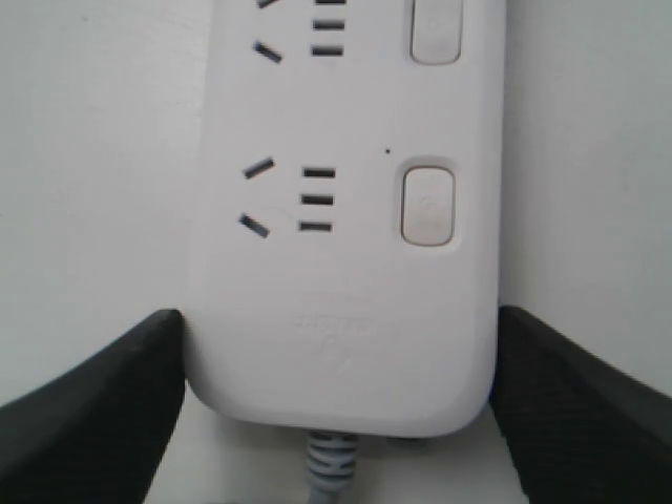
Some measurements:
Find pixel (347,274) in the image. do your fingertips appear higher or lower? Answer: lower
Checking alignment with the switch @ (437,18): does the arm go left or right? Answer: right
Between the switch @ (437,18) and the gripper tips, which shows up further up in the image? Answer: the switch @ (437,18)
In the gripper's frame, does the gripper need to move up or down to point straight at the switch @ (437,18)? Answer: up
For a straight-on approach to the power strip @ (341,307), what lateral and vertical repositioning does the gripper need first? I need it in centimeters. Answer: right: 0.0 / up: 1.7
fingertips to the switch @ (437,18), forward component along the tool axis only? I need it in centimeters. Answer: 2.9
